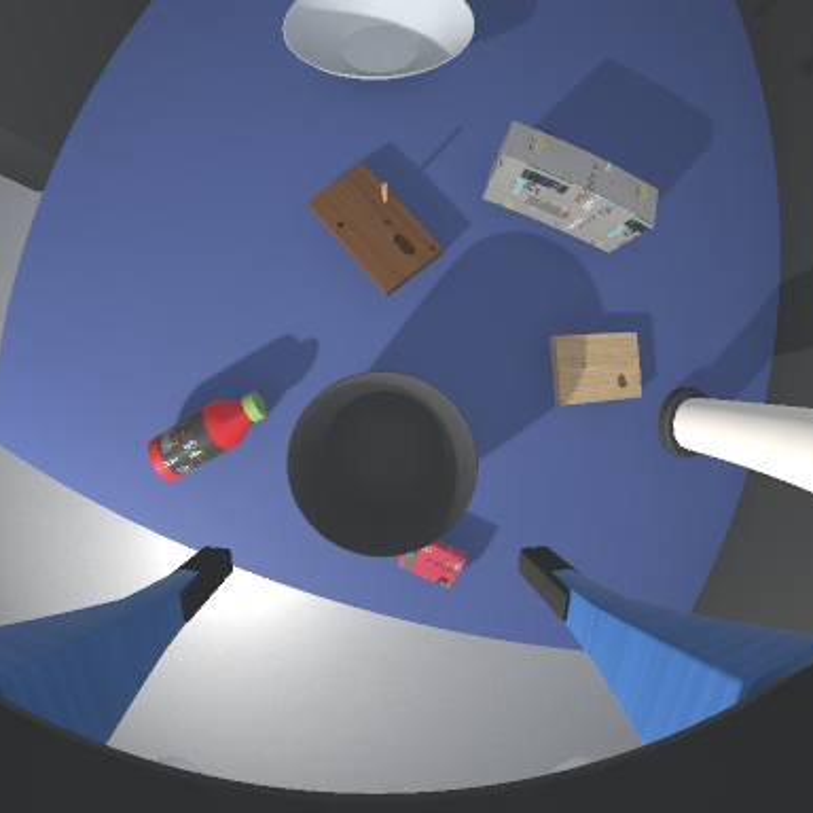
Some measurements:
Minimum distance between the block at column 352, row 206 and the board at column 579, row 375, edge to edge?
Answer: 15.3 cm
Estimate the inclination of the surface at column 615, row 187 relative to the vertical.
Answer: 90 degrees
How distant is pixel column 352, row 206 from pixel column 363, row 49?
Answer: 26.5 cm
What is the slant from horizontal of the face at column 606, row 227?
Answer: 90 degrees
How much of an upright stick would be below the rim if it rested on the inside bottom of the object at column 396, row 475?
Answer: 8.6 cm
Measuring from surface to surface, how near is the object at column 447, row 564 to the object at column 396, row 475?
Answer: 2.5 cm
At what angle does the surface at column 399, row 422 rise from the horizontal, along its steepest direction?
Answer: 0 degrees
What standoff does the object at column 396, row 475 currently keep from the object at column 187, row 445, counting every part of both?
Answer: 5.5 cm
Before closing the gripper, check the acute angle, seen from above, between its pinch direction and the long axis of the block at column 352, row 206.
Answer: 51 degrees
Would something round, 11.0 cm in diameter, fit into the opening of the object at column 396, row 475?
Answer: yes
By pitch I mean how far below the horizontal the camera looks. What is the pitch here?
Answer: 86 degrees
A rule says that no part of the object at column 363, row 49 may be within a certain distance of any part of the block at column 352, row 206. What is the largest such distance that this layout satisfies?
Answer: 10.5 cm
